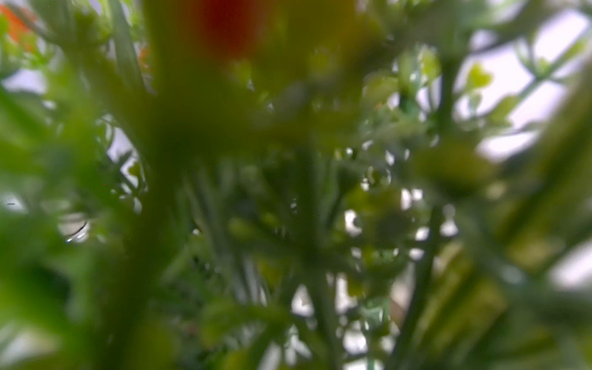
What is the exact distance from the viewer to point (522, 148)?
0.062 m

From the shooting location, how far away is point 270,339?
69mm

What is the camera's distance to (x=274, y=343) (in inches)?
2.72

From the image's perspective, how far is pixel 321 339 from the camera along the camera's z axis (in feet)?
0.221

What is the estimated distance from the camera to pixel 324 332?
7.1 cm
